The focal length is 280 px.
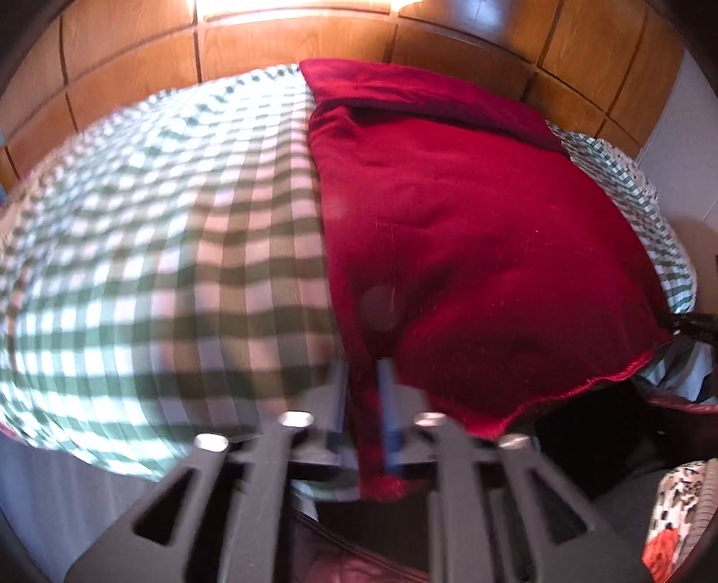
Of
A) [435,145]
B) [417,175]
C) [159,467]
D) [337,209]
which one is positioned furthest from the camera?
[435,145]

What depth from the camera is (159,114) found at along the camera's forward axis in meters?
0.245

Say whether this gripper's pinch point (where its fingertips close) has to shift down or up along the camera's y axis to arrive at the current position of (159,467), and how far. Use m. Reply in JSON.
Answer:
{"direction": "down", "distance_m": 0.055}

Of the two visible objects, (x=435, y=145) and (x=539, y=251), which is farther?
(x=435, y=145)

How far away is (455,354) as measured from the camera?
13.5 cm

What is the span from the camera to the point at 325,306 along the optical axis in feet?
0.432

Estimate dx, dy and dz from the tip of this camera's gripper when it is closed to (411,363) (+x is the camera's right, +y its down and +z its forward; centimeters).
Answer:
(2.8, -0.3, 0.3)

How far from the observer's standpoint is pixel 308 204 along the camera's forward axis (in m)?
0.161

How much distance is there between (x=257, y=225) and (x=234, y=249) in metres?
0.022

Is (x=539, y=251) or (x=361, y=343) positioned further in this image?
(x=539, y=251)

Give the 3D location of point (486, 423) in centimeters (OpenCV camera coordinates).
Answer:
(6.9, 6.5, 12.4)

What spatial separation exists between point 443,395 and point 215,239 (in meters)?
0.151

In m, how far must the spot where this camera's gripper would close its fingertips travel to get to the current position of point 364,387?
0.009

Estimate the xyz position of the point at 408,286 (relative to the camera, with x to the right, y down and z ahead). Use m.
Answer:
(0.027, -0.007, 0.142)

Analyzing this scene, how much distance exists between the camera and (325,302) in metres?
0.132

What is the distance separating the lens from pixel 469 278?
0.486 feet

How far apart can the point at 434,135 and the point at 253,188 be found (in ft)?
0.622

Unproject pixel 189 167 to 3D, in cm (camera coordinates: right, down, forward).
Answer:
(-14.4, -11.4, 18.5)

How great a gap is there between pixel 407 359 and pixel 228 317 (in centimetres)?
9.0

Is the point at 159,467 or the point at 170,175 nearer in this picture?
the point at 159,467

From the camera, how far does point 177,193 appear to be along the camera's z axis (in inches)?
6.42

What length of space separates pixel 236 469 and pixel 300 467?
0.019 meters

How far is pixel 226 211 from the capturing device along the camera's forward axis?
156mm

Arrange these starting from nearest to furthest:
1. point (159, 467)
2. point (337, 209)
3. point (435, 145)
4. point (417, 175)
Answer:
point (159, 467) → point (337, 209) → point (417, 175) → point (435, 145)

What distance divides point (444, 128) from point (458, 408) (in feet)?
0.927

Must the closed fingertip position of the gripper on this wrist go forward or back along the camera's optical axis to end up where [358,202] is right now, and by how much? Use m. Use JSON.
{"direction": "forward", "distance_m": 0.035}

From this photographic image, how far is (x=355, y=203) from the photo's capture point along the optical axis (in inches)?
6.50
